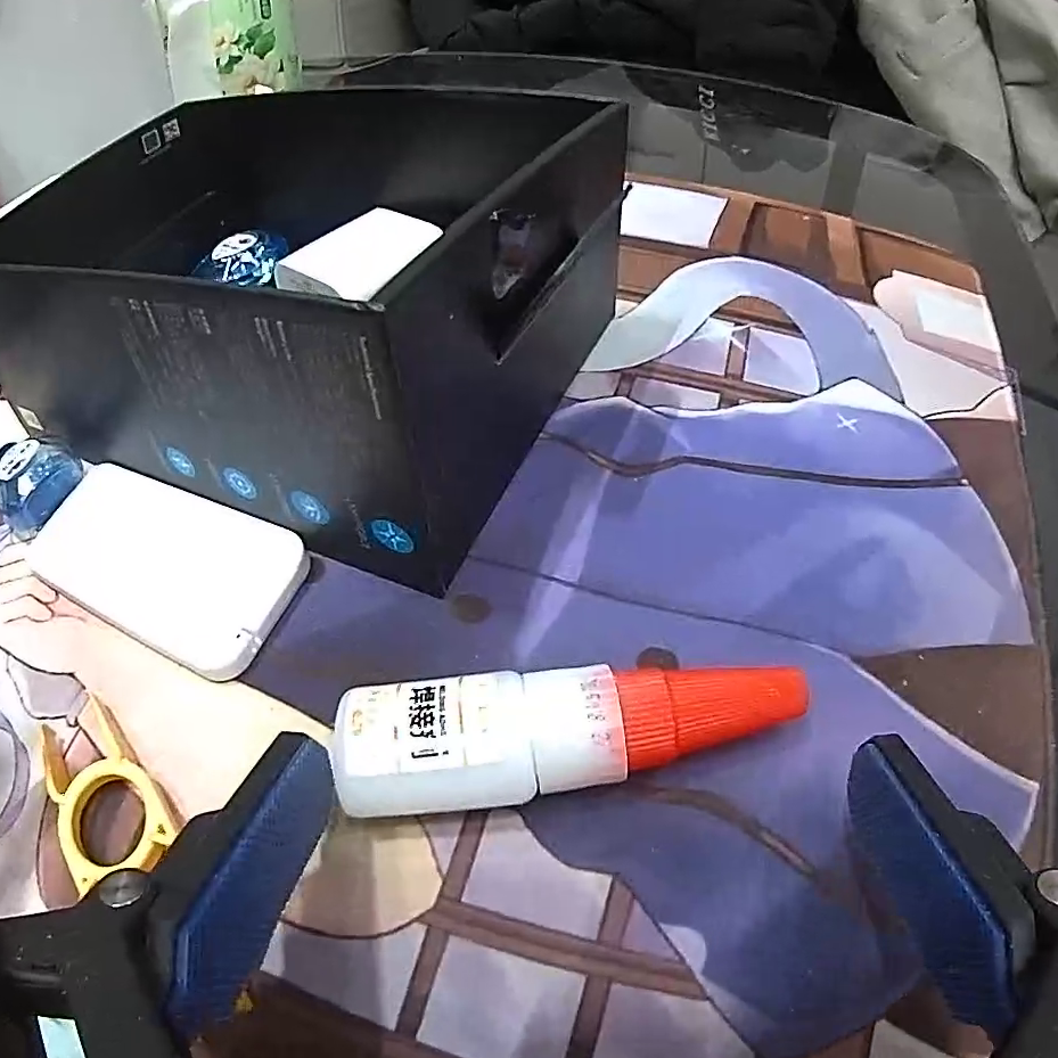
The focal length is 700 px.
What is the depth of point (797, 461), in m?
0.181
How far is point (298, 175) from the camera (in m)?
0.207
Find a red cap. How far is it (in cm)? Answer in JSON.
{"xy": [688, 711], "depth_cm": 11.9}
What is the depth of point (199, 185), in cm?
21.5
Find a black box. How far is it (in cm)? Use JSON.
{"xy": [372, 428], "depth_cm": 11.4}
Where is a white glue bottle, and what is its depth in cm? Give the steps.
Position in the image: (474, 741)
Edges: (563, 668), (575, 788)
Span in pixels = √((575 - 563)² + (788 - 668)²) = 121 px
Physical span ≈ 2.1 cm
Distance = focal length · physical span / span in pixels = 700 · 2.1 / 121 = 12.1 cm
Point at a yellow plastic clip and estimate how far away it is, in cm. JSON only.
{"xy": [68, 793], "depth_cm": 11.0}
